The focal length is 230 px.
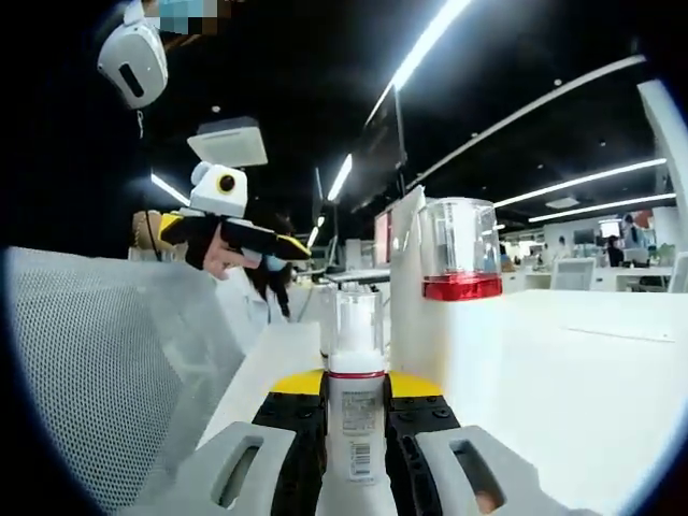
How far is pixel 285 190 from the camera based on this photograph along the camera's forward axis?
4.482 meters

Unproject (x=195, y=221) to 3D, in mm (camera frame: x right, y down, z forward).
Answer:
(-185, -53, 205)

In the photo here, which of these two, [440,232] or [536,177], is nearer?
[440,232]

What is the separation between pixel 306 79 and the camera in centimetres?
173.8

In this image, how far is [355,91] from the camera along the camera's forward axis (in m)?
2.002

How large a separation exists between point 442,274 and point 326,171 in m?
4.208

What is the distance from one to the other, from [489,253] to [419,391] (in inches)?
2.73

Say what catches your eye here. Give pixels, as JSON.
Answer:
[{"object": "clear-capped white pump bottle", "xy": [355, 413]}]

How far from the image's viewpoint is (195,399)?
18.5 cm

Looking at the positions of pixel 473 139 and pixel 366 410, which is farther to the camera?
pixel 473 139

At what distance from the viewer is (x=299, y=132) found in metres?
2.693

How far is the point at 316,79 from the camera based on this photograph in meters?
1.760

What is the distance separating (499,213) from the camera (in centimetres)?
492.0

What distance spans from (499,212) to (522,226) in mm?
754

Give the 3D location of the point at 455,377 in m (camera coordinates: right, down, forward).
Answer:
(0.044, 0.049, 0.088)

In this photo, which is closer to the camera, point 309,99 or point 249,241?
point 249,241

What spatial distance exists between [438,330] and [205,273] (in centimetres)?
38.8

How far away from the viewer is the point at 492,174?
11.796 ft
